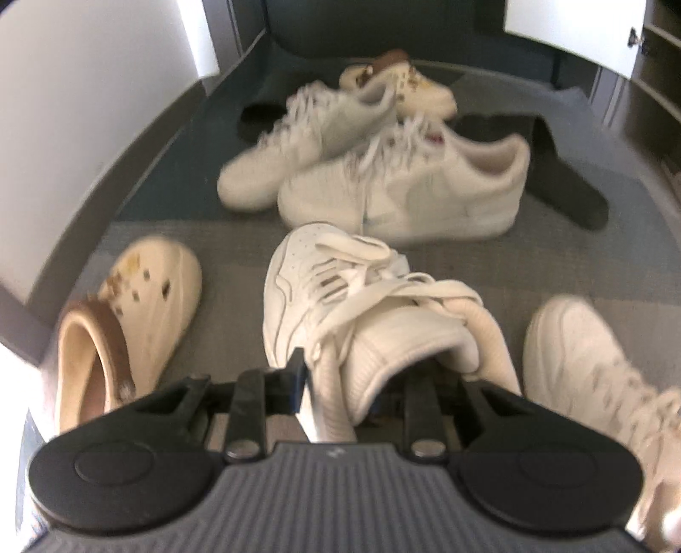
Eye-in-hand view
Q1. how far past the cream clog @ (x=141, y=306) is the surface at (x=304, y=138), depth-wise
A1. 10.8 cm

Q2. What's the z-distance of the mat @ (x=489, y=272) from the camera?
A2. 30.5 cm

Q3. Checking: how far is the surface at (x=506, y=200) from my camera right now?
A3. 28.1 cm

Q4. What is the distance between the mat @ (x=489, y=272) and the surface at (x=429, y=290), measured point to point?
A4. 22.5 cm

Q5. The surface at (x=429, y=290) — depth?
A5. 11.7 cm

